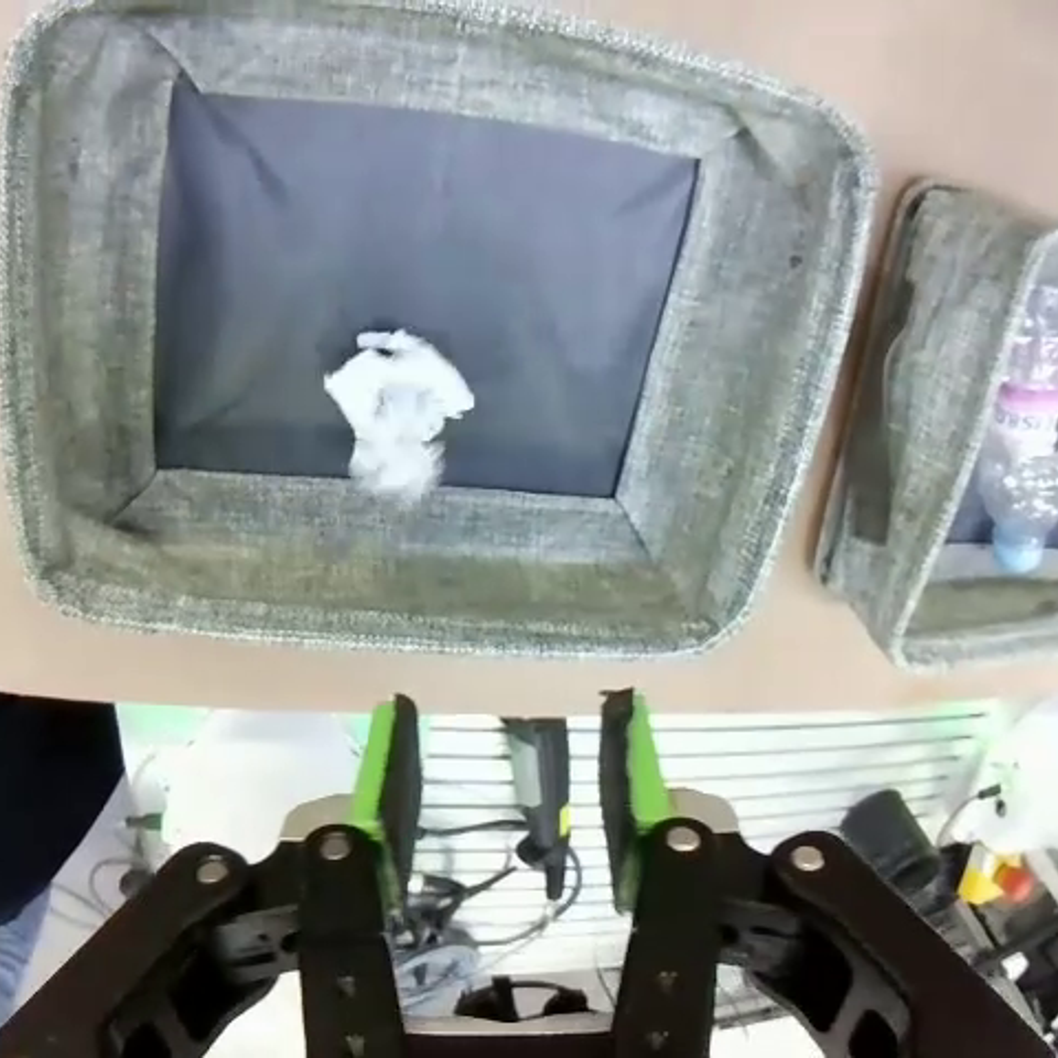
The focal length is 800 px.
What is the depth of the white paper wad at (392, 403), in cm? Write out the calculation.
Real size ~ 6.4 cm
Opposite edges: (357, 481), (422, 339)
Size in the image = sqrt((422 - 357)**2 + (481 - 339)**2) = 156 px
Distance from the camera = focal length * real size / size in the image = 800 * 6.4 / 156 = 32.8 cm
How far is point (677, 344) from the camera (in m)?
0.327
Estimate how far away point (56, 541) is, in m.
0.284
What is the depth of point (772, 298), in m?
0.305
